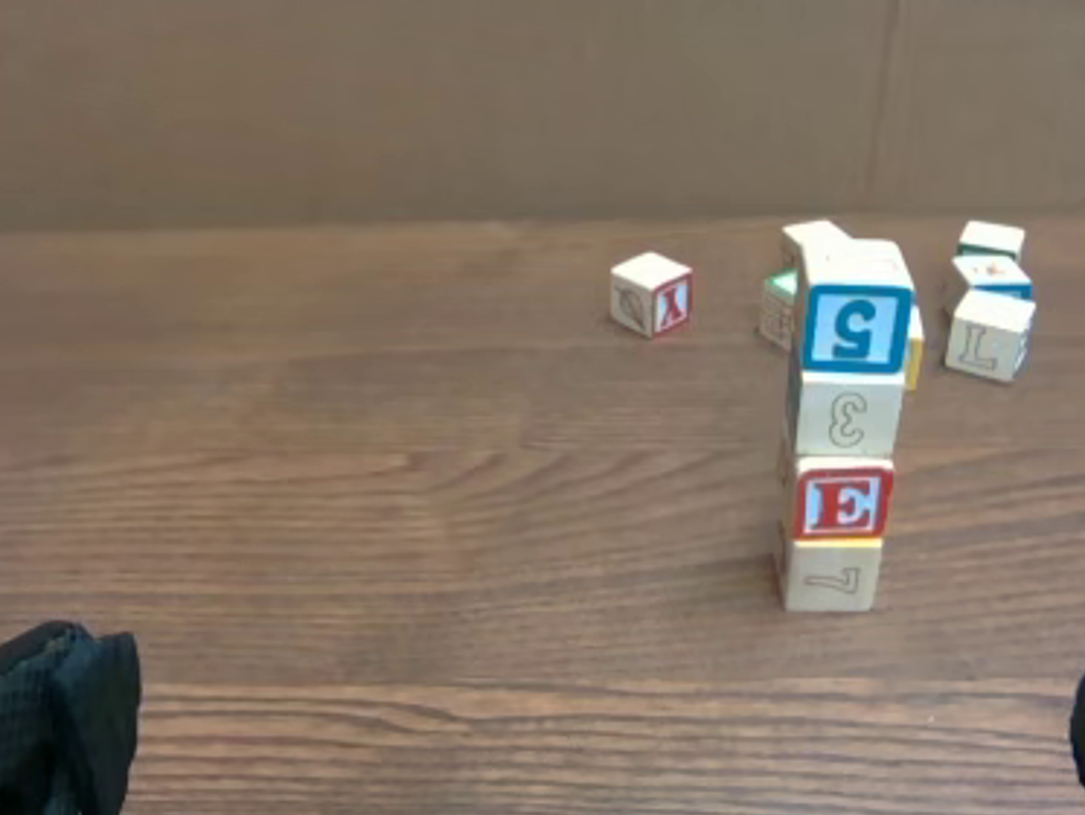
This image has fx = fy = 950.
The real-world width of the J-marked cube at (647, 280) is close to 4.0 cm.
The distance separating the white cube at (990, 240) and the J-marked cube at (647, 280) is roughly 18.7 cm.
